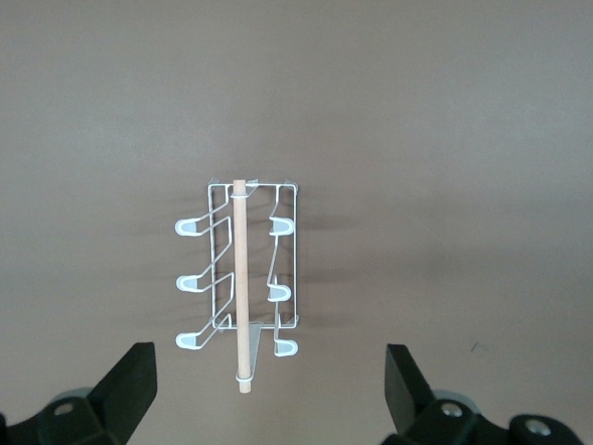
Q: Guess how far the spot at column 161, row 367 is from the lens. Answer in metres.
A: The camera is 0.638 m from the spot at column 161, row 367.
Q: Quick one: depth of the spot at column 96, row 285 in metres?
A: The camera is 0.615 m from the spot at column 96, row 285.
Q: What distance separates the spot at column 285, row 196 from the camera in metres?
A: I'd say 0.596 m.
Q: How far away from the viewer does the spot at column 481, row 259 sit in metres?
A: I'd estimate 0.620 m.
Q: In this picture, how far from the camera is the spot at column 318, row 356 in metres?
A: Looks like 0.640 m.
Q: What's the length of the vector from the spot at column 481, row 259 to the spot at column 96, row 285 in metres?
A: Roughly 0.614 m in a straight line.
